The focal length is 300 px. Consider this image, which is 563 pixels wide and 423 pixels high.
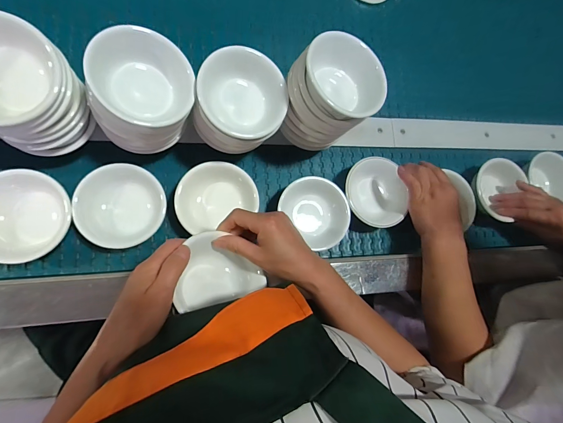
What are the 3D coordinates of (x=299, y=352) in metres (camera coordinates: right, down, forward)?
(0.012, 0.101, 0.218)

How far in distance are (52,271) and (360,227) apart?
0.462m

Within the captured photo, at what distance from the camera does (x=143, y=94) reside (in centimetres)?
36.9

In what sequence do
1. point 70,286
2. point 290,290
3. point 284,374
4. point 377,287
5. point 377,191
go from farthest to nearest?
point 377,191, point 377,287, point 70,286, point 290,290, point 284,374

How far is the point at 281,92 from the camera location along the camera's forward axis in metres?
0.394

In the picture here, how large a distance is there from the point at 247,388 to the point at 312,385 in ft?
0.140

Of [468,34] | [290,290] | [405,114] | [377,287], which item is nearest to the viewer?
[290,290]

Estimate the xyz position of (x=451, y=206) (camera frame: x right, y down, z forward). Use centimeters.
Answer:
(25.4, -0.8, 46.1)

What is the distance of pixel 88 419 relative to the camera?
0.619ft

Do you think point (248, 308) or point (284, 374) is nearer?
point (284, 374)

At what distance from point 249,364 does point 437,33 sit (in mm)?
712

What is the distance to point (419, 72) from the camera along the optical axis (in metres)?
0.603

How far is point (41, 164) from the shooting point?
0.423m

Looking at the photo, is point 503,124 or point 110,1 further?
point 503,124

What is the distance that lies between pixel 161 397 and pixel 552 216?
0.599m

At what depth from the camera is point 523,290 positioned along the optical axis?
45.8 cm

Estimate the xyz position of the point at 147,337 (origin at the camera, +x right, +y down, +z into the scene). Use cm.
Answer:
(-11.9, 11.2, 27.0)

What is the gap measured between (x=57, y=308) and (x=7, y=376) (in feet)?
3.361

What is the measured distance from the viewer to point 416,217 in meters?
0.474

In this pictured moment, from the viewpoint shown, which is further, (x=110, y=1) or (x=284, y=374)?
(x=110, y=1)

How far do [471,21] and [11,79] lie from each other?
80.6cm

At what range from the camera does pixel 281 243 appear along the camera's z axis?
0.336 metres

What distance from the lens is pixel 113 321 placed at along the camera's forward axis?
0.887ft
